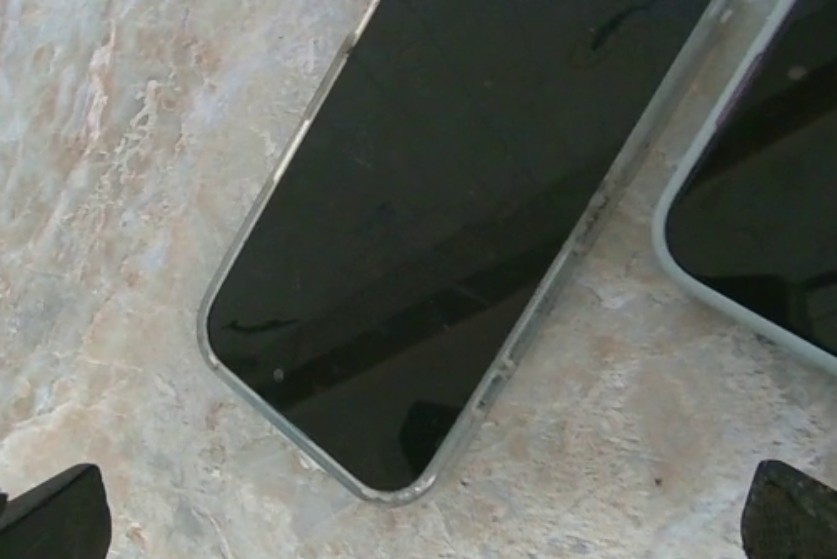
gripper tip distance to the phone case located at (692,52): 98 millimeters
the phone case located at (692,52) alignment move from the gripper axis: right by 52 millimeters, then up by 54 millimeters
